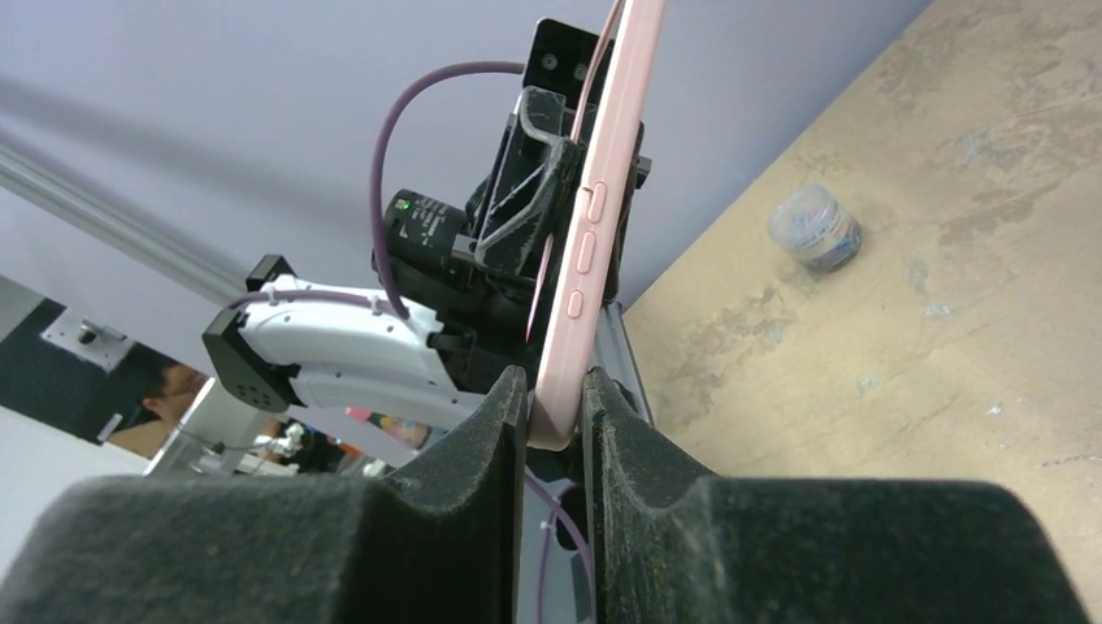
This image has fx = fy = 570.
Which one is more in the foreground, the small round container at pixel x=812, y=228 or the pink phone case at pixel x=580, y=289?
From the camera's viewpoint, the closer of the small round container at pixel x=812, y=228 and the pink phone case at pixel x=580, y=289 is the pink phone case.

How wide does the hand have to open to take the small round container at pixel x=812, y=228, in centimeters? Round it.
To grasp the small round container at pixel x=812, y=228, the gripper must open about 7 cm.

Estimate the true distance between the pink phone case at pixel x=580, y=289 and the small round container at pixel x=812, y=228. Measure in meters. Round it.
From the pink phone case at pixel x=580, y=289 to the small round container at pixel x=812, y=228 it is 0.38 m.

